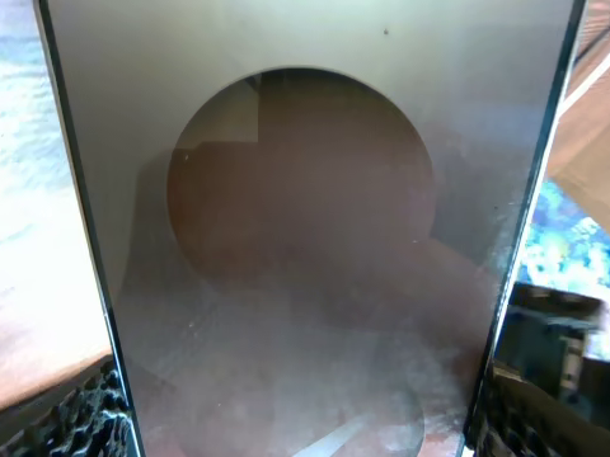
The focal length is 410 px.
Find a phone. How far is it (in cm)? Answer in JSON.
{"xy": [308, 137], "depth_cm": 6.4}
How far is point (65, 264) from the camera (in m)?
0.23
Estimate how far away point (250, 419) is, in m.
0.09
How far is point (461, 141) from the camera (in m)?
0.06
